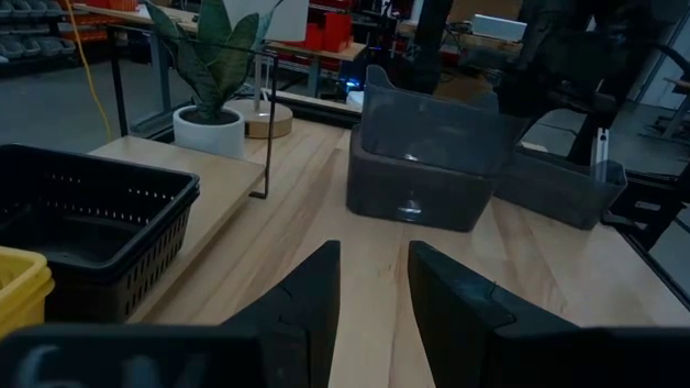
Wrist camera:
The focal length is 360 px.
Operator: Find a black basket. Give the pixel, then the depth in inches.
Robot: (85,218), 12.7 inches
